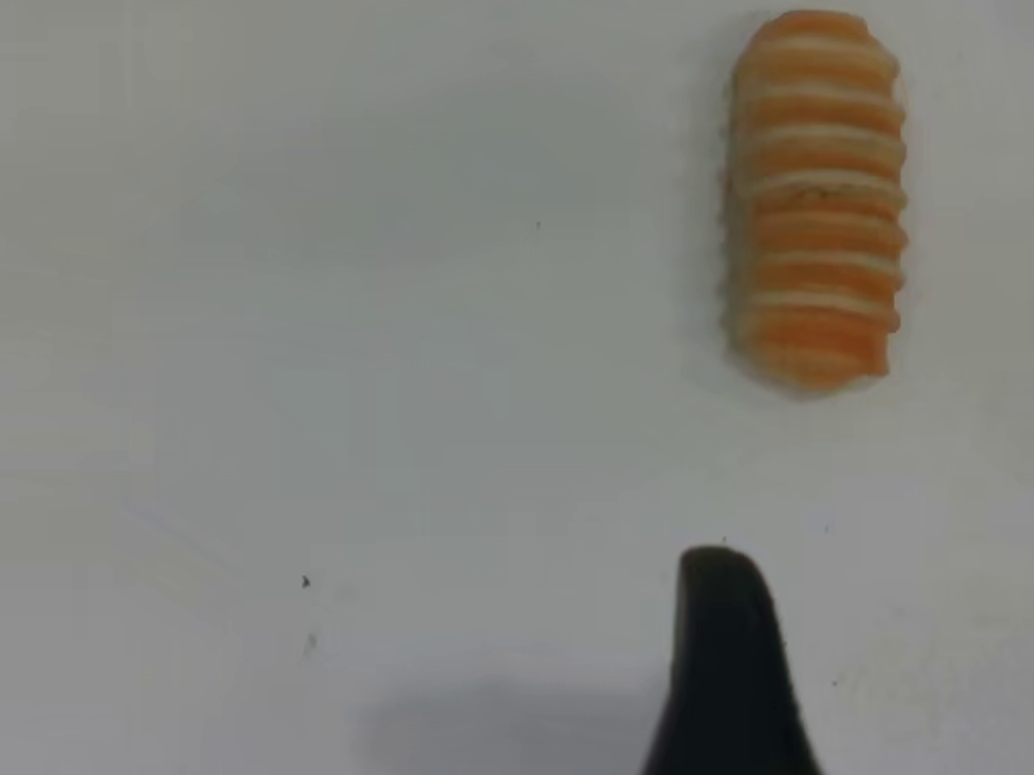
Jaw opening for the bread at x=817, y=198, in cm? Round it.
Approximately 6 centimetres.
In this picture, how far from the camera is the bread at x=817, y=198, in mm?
The depth is 459 millimetres.
